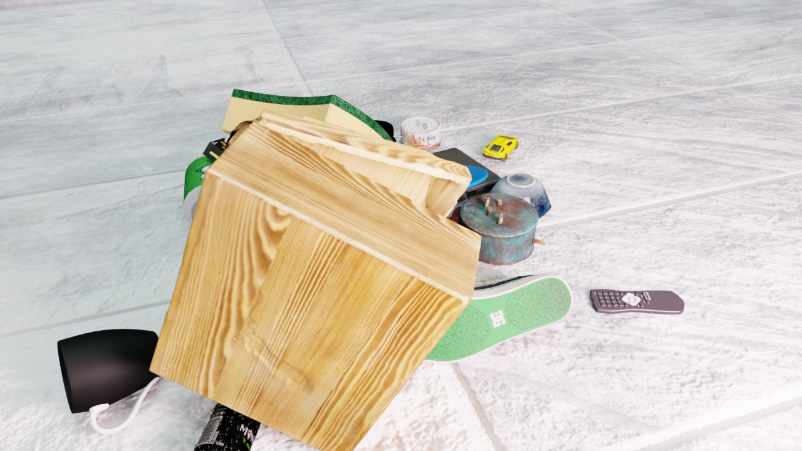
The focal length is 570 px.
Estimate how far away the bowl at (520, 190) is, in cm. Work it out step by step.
Opposite edges: (499, 180), (551, 206)
Actual size ≈ 10.0 cm
Size in pixels = √((551 − 499)² + (206 − 180)²) = 58 px
Depth = focal length × actual size ÷ size in pixels = 570 × 10.0 ÷ 58 = 98.3 cm
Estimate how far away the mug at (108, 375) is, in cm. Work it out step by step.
Opposite edges: (109, 329), (109, 434)
Actual size ≈ 12.1 cm
Size in pixels = 434 − 329 = 105 px
Depth = focal length × actual size ÷ size in pixels = 570 × 12.1 ÷ 105 = 65.7 cm
